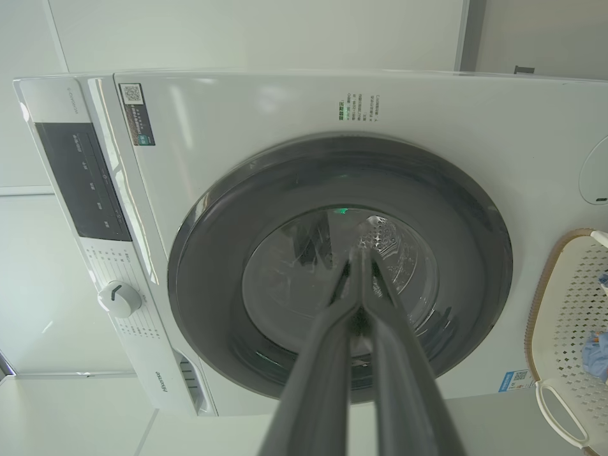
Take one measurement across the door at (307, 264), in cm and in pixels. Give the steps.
Real size ≈ 43.4 cm
Opposite edges: (168, 283), (509, 239)
Size in pixels = √((509 - 168)² + (283 - 239)²) = 344 px
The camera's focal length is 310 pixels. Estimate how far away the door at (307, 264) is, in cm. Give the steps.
Depth = focal length × real size / size in pixels = 310 × 43.4 / 344 = 39.1 cm
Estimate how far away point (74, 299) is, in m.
1.201
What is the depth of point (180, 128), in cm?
34.7
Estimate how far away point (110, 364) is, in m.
1.372
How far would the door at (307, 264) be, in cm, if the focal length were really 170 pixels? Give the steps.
Depth = focal length × real size / size in pixels = 170 × 43.4 / 344 = 21.4 cm
